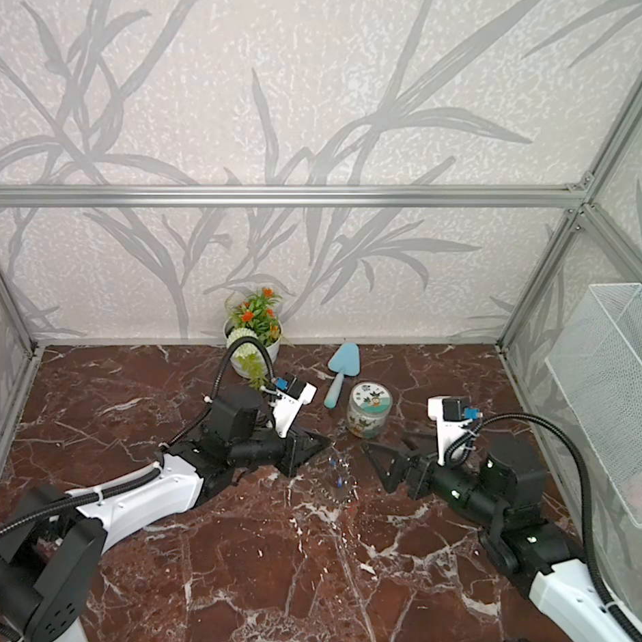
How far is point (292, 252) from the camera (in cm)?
110.0
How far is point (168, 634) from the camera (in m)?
0.82
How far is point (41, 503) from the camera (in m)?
0.48
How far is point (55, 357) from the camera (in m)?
1.23
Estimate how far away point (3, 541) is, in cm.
48.3
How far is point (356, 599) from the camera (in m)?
0.85
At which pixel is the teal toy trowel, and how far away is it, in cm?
(346, 360), 119.4 cm
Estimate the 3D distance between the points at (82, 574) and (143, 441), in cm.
59.1
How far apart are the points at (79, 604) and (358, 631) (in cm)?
50.7
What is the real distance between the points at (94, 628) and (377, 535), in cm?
51.5
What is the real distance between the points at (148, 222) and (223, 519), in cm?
61.6
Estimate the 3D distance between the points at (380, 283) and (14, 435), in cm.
88.3
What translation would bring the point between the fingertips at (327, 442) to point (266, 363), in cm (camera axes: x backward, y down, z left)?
6.7, -12.6, 10.3
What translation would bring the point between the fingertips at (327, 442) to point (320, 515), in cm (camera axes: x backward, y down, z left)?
-12.6, 15.2, -0.7
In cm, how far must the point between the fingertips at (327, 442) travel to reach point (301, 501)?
20.0
